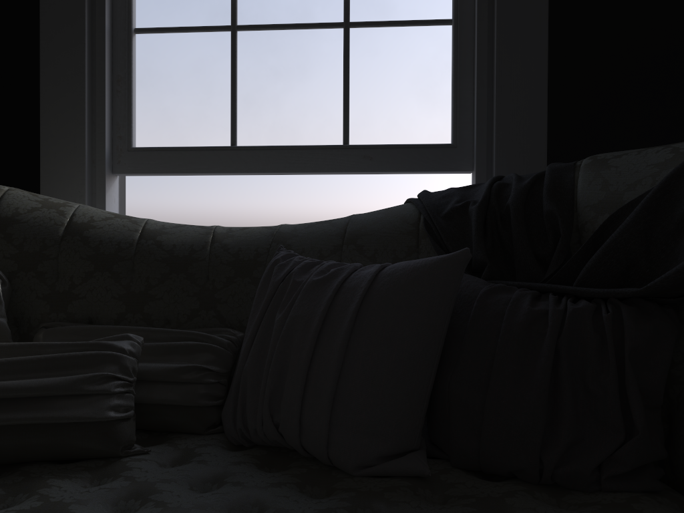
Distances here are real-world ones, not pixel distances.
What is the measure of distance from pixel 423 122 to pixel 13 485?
67.4 inches

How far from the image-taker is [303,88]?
2.23m

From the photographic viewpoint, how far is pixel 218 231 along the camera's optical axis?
5.67ft

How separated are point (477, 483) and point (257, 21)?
73.0 inches

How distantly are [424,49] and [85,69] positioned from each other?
125 centimetres

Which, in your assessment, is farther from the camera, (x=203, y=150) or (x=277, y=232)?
(x=203, y=150)

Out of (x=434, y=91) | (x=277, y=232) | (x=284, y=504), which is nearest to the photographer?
(x=284, y=504)

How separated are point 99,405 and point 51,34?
1.63 metres

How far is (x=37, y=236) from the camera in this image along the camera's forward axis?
5.38 ft

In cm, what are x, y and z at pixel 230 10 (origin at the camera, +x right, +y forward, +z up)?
(-42, 225, 98)

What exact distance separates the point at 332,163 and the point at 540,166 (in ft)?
2.41

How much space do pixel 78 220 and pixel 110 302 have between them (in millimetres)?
294

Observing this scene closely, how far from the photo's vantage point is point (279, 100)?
2.24 meters

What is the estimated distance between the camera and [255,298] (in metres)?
1.43

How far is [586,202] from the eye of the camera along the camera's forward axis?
4.49 feet

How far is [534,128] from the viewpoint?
2.05m

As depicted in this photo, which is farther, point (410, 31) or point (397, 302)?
point (410, 31)

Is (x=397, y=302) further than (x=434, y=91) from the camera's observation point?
No

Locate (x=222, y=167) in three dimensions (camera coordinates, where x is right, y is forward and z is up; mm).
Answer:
(-449, 2231, 380)

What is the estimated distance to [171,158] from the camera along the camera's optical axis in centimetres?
224

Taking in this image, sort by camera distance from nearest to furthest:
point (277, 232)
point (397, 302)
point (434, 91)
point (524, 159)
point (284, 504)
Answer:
point (284, 504)
point (397, 302)
point (277, 232)
point (524, 159)
point (434, 91)

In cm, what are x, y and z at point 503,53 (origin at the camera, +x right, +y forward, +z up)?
(56, 206, 75)

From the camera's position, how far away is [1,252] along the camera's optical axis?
5.29ft
